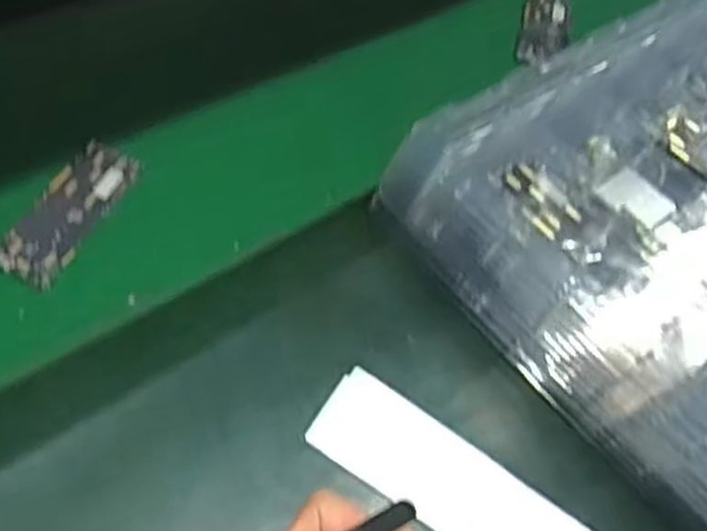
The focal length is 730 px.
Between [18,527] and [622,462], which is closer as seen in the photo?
[18,527]

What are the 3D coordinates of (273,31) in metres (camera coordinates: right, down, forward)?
(-0.090, -0.258, 0.800)

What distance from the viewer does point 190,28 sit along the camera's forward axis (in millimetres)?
739

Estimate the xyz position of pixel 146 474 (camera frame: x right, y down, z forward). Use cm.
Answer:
(-10.8, 10.9, 37.3)

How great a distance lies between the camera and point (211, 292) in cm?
45.1

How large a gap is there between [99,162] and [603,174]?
33.5cm

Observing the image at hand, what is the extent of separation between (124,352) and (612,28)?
467 mm

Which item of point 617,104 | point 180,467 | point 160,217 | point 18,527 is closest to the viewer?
point 18,527

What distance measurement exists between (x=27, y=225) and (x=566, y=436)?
0.354 meters

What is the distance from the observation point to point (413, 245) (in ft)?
1.646

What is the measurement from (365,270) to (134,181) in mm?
168

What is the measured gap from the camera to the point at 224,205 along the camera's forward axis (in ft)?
1.622

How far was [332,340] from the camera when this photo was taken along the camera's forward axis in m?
0.458

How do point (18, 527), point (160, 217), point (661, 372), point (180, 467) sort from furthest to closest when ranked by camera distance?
point (160, 217)
point (661, 372)
point (180, 467)
point (18, 527)

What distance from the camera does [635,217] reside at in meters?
0.501

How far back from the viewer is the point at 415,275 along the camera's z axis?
0.499 metres

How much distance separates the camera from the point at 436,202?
1.584ft

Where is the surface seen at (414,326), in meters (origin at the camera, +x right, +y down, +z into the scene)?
(0.035, 0.038, 0.482)

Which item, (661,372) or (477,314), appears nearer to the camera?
(661,372)

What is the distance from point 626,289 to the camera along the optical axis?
457 millimetres

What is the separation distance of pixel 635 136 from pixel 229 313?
0.994 ft

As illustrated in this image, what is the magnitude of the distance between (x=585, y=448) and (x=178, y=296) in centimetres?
25.5
